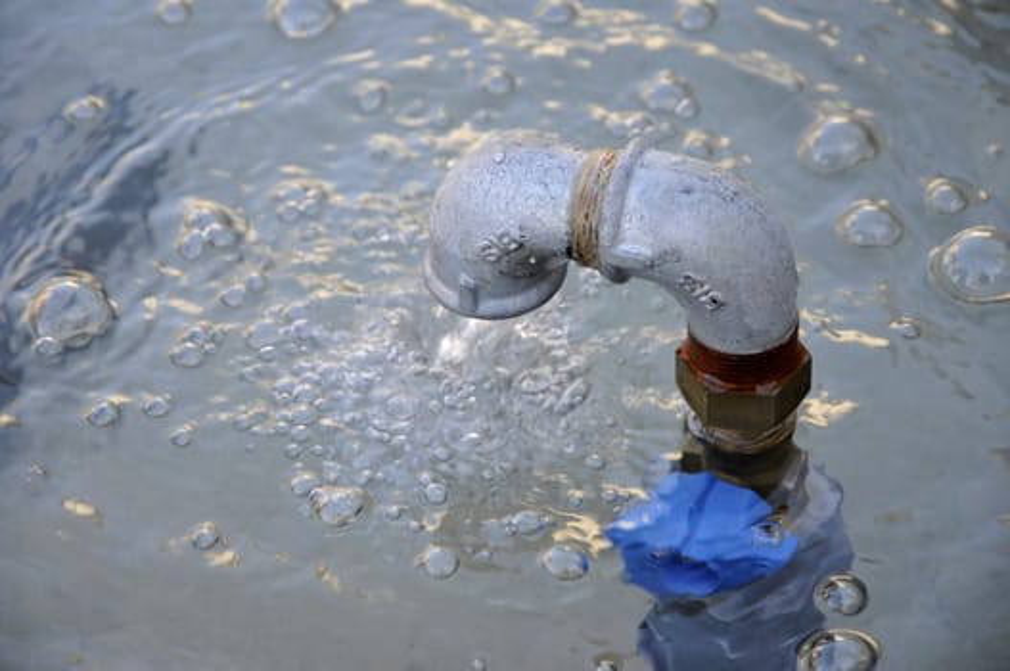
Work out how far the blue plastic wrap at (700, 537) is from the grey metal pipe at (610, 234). ~0.093 metres
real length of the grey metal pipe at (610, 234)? Looks like 0.084 metres.
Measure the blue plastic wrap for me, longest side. It's about 0.047 metres long.
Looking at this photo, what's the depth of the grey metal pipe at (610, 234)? Roughly 0.440 metres.
